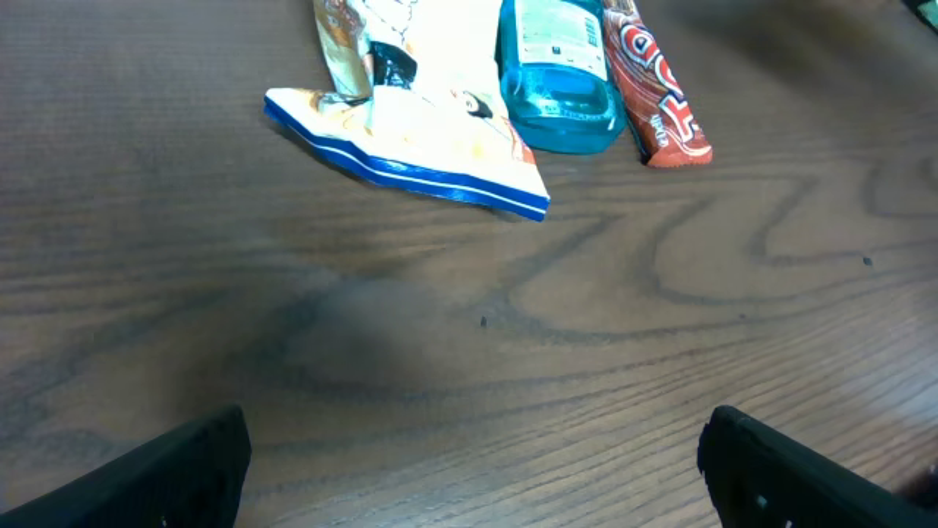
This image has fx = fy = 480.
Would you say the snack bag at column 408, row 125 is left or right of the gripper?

left

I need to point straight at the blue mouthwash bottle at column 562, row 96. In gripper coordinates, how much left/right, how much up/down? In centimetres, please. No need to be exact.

5 cm right / 4 cm up

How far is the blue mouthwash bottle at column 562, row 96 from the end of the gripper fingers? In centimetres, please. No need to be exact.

roughly 22 cm

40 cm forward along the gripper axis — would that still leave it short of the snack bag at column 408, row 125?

no

